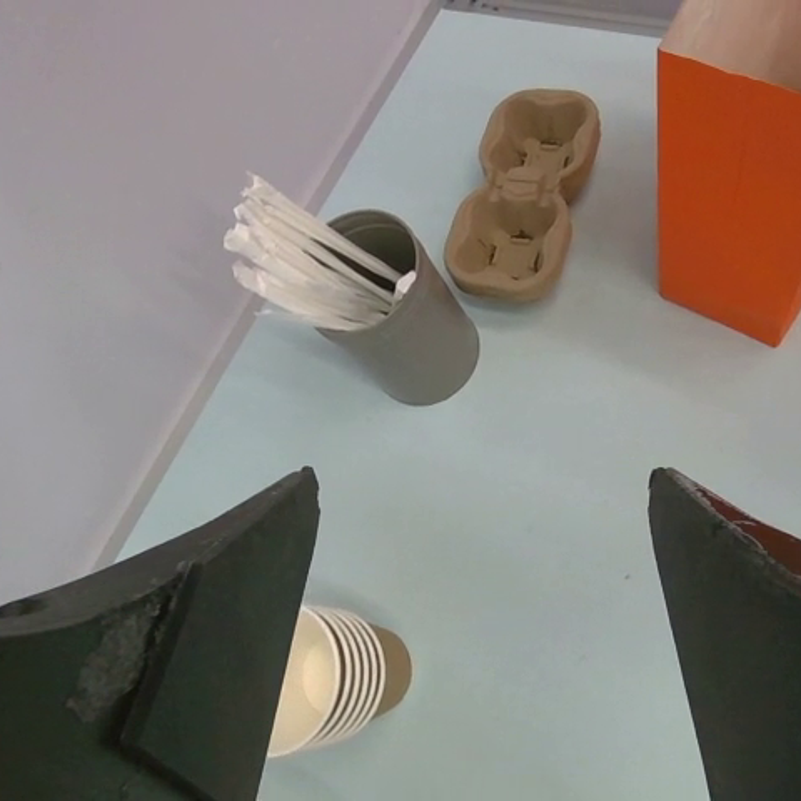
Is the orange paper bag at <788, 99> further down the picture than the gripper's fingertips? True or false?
False.

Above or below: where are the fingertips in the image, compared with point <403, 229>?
Below.

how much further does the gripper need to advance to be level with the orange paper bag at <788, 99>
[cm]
23.3

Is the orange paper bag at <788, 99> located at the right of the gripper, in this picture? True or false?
True.

